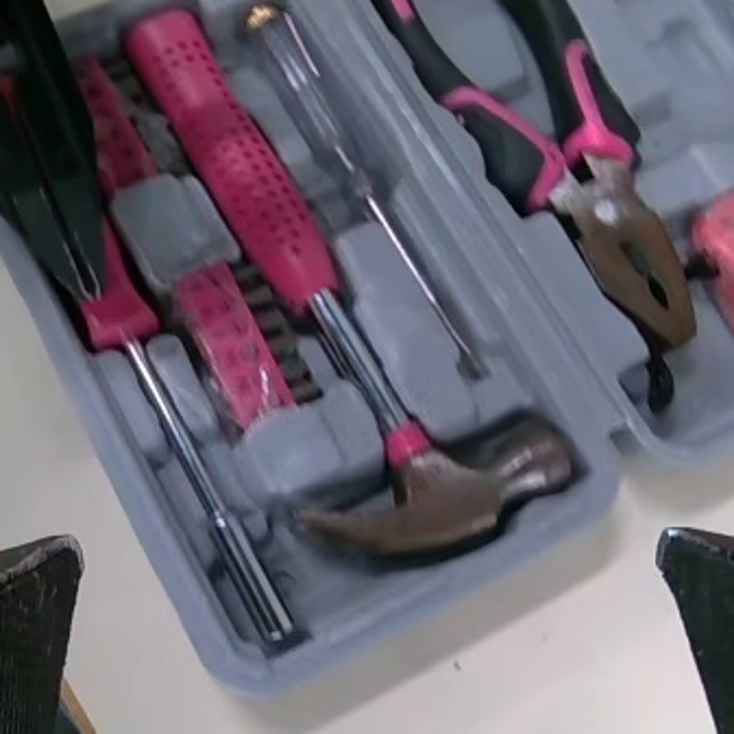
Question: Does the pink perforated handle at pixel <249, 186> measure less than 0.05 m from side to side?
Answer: yes

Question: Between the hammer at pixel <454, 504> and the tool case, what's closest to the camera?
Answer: hammer

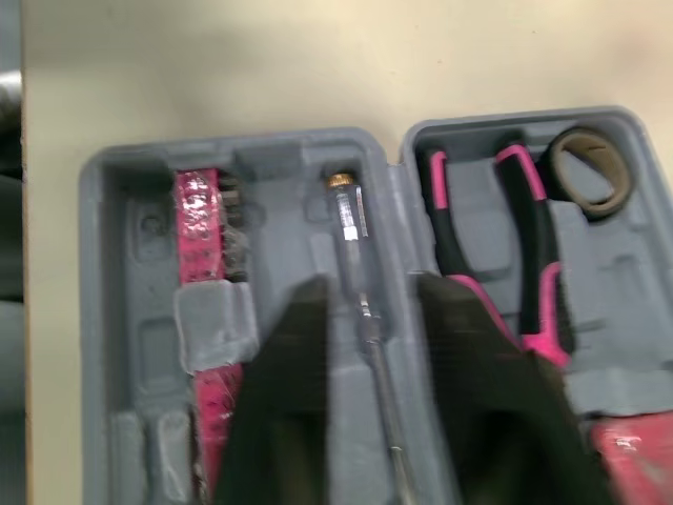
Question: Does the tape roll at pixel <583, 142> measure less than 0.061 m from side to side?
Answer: yes

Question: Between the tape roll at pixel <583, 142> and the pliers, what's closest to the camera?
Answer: pliers

